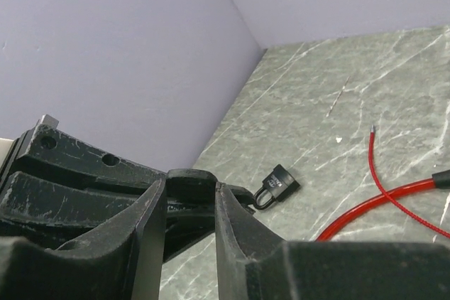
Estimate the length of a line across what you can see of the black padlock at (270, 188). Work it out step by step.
Physical size ~ 4.8 cm
Endpoints: (263, 181), (282, 200)
Size in pixels = sqrt((282 - 263)**2 + (200 - 181)**2) = 27 px
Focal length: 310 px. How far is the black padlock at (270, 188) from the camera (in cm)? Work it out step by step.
Depth = focal length * physical size / size in pixels = 310 * 4.8 / 27 = 55.1 cm
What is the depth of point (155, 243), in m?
0.103
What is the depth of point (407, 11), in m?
0.572
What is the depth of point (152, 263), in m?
0.100
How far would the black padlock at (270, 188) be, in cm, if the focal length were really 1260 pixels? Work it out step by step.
Depth = focal length * physical size / size in pixels = 1260 * 4.8 / 27 = 224.0 cm
